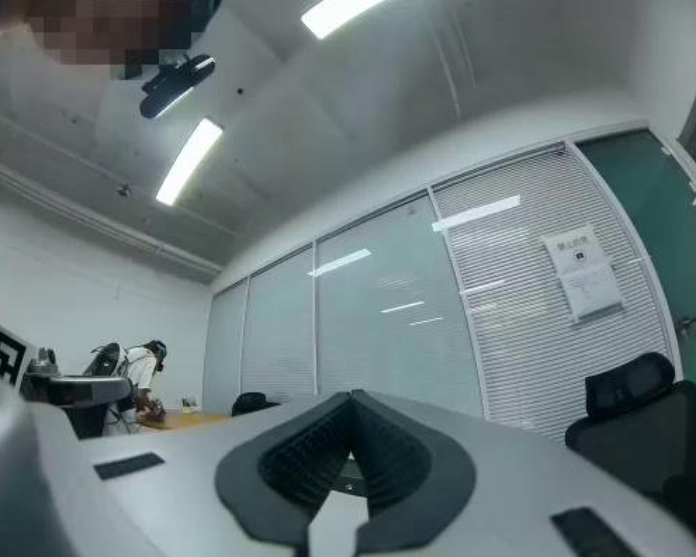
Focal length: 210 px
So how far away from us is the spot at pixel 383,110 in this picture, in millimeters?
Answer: around 1929 millimeters
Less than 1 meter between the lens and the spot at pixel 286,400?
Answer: no
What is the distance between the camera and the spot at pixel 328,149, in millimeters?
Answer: around 2319 millimeters
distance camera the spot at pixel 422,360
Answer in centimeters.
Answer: around 109.1 centimeters
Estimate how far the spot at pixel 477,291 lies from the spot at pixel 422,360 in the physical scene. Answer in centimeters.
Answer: around 48.1 centimeters
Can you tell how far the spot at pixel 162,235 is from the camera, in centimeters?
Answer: around 275.3 centimeters
